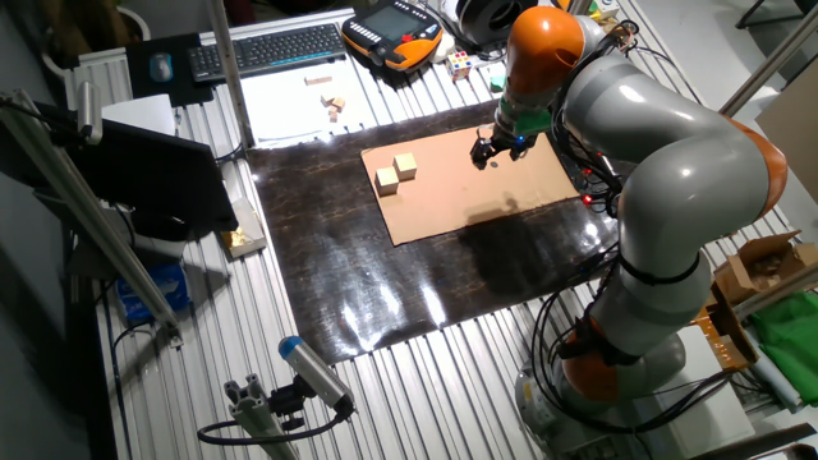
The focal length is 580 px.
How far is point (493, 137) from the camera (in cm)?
122.9
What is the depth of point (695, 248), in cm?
73.8
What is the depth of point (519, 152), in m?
1.31
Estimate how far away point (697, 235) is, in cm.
71.5
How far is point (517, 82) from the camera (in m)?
1.04
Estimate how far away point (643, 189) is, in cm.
71.8
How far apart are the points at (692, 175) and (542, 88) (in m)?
0.39
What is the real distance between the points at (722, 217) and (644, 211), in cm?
9.0
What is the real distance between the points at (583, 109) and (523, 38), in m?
0.19
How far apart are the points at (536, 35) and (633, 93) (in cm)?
20.8
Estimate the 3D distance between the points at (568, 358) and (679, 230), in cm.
34.7
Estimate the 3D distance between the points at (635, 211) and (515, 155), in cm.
62.3
